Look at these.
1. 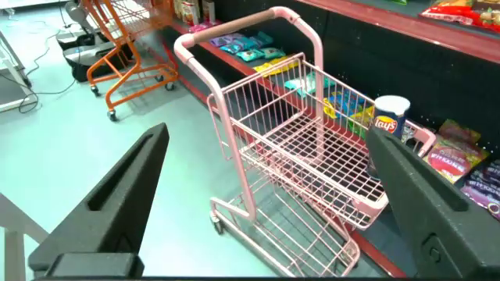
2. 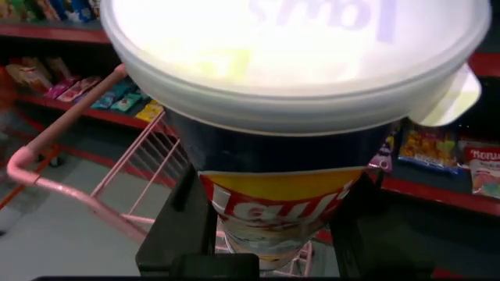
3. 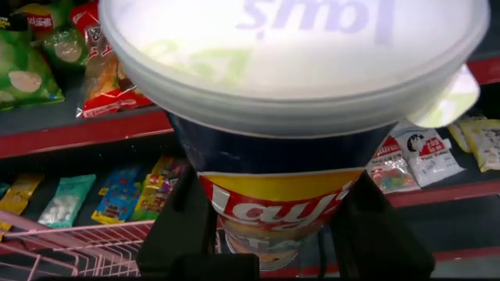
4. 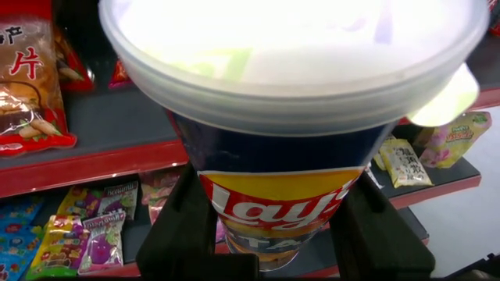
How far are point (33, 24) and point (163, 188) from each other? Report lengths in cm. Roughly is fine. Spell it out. forty-nine centimetres
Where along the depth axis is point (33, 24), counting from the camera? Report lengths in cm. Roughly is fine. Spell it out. thirty-seven centimetres
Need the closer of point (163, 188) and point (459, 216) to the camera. point (163, 188)
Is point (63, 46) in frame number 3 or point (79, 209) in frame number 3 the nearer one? point (63, 46) in frame number 3
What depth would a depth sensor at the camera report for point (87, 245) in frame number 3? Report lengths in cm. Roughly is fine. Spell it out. sixty centimetres
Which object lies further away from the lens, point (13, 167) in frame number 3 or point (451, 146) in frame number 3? point (13, 167) in frame number 3
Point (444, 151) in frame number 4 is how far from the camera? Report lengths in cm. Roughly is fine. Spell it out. eighty-two centimetres
